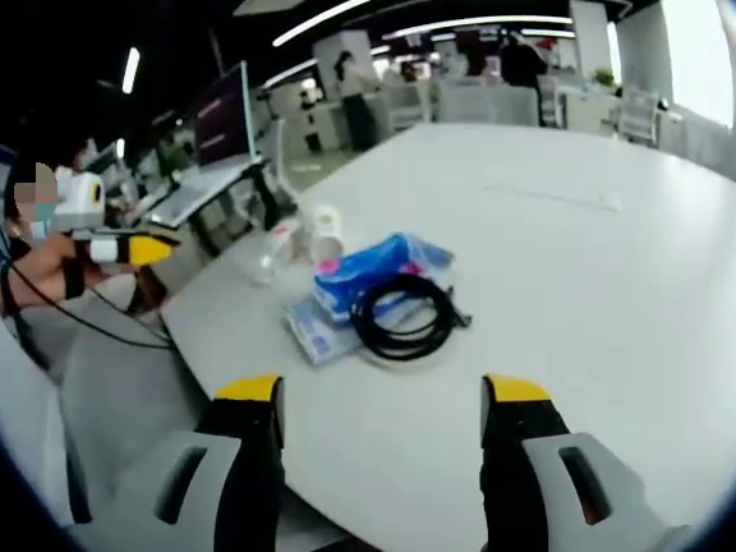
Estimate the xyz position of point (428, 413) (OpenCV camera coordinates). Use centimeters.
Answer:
(5.3, 12.2, 21.3)

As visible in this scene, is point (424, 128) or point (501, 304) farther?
point (424, 128)

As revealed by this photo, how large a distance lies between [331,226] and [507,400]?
1.140ft

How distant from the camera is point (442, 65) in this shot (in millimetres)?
2653

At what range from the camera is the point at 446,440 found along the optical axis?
0.190 metres

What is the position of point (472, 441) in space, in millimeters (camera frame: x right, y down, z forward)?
(84, 139, 181)

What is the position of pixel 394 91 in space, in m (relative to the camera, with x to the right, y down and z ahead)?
(0.281, -2.017, 2.456)

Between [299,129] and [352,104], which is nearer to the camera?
[352,104]

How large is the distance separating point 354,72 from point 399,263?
144.83 inches

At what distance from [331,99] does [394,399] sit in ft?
14.591

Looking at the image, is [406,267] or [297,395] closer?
[297,395]

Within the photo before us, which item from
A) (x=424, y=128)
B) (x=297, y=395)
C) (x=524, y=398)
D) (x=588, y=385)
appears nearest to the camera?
(x=524, y=398)

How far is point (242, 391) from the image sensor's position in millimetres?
85

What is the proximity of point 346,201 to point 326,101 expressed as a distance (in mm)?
4068

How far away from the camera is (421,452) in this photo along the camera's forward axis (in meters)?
0.187

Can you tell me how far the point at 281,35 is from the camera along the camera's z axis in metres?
3.055

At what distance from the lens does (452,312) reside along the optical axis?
26.6 cm

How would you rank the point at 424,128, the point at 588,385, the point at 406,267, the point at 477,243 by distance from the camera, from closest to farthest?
the point at 588,385 → the point at 406,267 → the point at 477,243 → the point at 424,128

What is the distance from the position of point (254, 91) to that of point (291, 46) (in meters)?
1.050

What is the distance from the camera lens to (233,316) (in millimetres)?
379

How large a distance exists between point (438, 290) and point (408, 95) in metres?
2.907

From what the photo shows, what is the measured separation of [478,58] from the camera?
223.7 centimetres

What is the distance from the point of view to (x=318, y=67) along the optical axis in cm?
328.1
